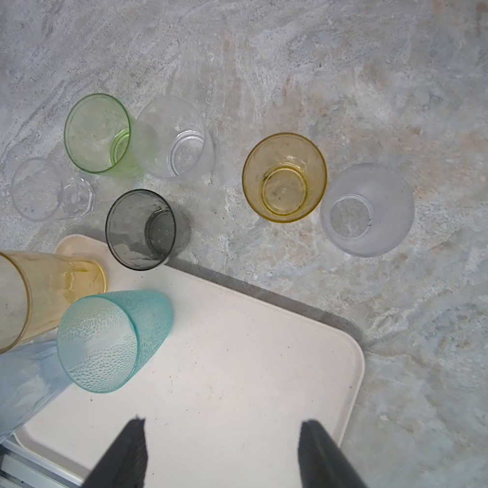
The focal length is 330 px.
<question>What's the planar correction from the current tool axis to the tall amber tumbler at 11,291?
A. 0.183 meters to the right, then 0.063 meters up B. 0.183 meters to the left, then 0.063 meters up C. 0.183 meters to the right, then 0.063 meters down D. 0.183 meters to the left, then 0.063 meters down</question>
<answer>D.</answer>
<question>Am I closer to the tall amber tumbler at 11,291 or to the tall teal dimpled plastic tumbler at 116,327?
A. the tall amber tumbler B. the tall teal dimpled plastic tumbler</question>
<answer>B.</answer>
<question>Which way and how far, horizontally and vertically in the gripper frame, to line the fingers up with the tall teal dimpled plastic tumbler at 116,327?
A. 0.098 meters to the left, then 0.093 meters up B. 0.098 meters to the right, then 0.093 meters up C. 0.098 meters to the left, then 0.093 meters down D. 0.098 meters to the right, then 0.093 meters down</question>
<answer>C.</answer>
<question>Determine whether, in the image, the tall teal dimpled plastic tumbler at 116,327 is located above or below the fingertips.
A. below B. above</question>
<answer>B.</answer>
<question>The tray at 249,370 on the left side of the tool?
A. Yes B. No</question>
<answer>B.</answer>
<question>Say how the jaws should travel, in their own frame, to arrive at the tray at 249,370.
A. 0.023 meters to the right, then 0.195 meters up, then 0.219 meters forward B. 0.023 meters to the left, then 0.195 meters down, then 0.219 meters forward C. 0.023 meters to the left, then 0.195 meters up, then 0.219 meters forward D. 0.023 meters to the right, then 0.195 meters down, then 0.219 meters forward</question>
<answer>D.</answer>
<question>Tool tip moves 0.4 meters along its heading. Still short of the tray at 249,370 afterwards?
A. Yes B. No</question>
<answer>B.</answer>
